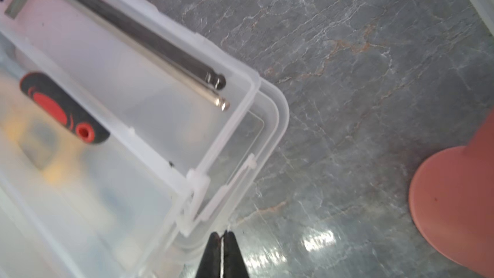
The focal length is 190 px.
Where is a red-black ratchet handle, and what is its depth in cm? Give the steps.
Position in the image: (38, 86)
Edges: (25, 75), (103, 141)
Size in pixels = √((103 - 25)² + (141 - 75)²) = 102 px
Actual size ≈ 6.0 cm
Depth = focal length · actual size / size in pixels = 190 · 6.0 / 102 = 11.2 cm
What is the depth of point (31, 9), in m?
0.14
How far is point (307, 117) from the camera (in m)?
0.21
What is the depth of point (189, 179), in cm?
9.4
